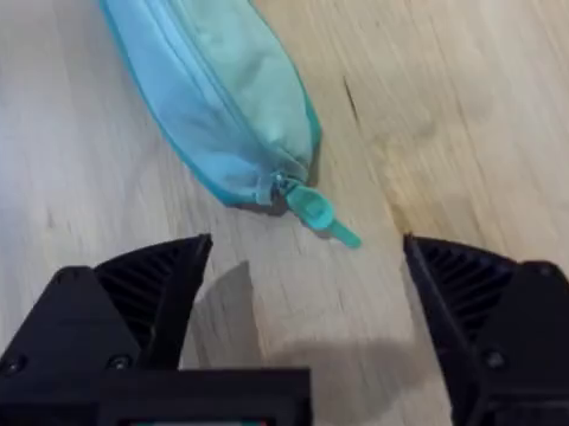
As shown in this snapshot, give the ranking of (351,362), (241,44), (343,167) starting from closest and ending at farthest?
(241,44), (351,362), (343,167)

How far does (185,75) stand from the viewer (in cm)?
20.0

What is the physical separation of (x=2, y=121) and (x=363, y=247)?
0.26 meters

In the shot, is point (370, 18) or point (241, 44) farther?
point (370, 18)

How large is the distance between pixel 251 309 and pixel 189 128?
11.3 centimetres

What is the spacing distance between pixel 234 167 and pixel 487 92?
0.17m

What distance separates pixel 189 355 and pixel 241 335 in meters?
0.03

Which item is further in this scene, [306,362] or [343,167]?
[343,167]

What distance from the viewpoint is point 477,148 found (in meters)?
0.27

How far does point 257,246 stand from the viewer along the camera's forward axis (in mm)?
272

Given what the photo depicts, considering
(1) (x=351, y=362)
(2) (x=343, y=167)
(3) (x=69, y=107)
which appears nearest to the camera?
(1) (x=351, y=362)

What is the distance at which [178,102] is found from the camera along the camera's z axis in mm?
221

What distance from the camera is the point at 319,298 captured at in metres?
0.26

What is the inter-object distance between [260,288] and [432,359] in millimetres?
109

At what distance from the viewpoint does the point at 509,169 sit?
0.869 ft

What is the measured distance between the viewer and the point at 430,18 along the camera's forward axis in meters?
0.29

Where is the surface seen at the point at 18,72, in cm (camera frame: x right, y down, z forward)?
(-18.7, -9.9, 31.3)

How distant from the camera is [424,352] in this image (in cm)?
25.0

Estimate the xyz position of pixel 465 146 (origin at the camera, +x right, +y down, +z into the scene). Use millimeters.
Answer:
(115, -43, 271)

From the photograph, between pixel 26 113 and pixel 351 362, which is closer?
pixel 351 362

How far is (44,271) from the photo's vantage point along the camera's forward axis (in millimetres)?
283

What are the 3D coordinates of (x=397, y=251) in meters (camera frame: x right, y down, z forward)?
(0.069, 0.024, 0.262)

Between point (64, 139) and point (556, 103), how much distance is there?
325 millimetres
